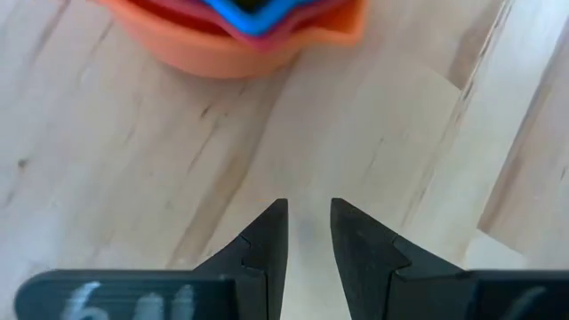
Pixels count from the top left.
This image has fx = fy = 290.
Give the distance from the end effector fingertips to the bowl at pixel [188, 43]. Report lengths in centimetres. Roughly is fine.
~7 centimetres

